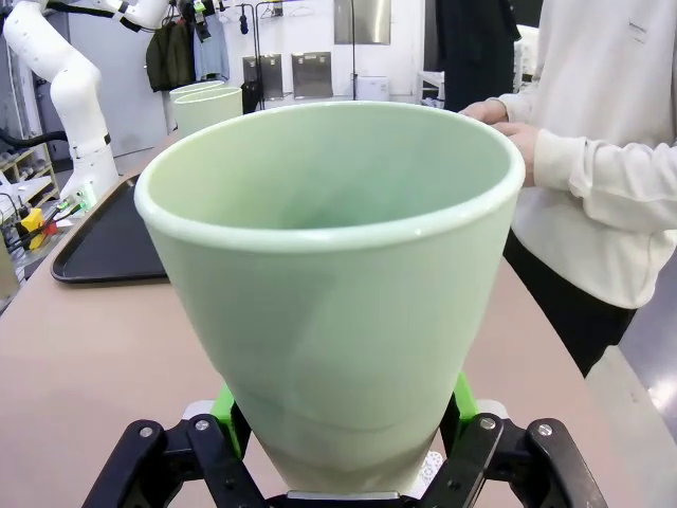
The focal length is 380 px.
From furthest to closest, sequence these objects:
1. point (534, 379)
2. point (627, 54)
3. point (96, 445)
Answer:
1. point (627, 54)
2. point (534, 379)
3. point (96, 445)

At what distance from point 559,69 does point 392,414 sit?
588 mm

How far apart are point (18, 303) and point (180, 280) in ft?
1.497

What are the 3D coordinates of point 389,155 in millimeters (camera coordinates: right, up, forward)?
(15, 32, 108)

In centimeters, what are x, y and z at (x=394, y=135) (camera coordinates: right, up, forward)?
(1.6, 3.7, 10.5)

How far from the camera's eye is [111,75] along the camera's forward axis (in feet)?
11.174

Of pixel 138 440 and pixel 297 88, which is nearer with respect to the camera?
pixel 138 440

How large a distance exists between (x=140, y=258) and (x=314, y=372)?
15.93 inches

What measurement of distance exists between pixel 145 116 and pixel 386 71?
2772 mm

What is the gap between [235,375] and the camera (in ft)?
0.254

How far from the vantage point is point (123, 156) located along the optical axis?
390.7 cm

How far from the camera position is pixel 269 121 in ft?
0.341

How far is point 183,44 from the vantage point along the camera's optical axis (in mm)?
3359

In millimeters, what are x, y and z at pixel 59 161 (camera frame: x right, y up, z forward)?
(-3644, 1368, 3927)

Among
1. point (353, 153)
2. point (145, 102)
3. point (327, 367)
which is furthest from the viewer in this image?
point (145, 102)

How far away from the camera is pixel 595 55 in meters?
0.378

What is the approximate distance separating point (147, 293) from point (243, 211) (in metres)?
0.306

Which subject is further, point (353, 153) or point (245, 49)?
point (245, 49)

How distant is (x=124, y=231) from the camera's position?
0.464m

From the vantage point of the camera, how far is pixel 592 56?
382mm

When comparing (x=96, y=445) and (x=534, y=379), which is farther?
(x=534, y=379)

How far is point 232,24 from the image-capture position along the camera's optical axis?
3.399 m

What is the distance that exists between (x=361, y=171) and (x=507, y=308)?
0.274m
